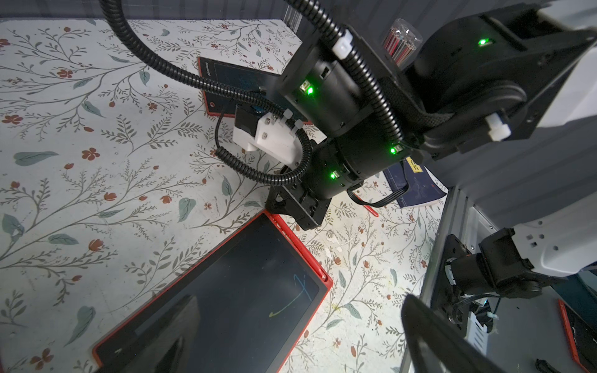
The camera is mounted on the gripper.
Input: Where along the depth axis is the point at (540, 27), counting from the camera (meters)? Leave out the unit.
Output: 0.121
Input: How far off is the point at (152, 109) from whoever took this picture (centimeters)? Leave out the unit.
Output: 31.7
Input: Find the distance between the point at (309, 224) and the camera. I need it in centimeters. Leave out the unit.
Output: 22.3
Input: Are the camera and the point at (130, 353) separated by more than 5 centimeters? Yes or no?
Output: Yes
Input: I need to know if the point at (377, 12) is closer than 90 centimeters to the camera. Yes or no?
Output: Yes
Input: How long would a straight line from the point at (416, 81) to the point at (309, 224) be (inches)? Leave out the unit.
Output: 5.9
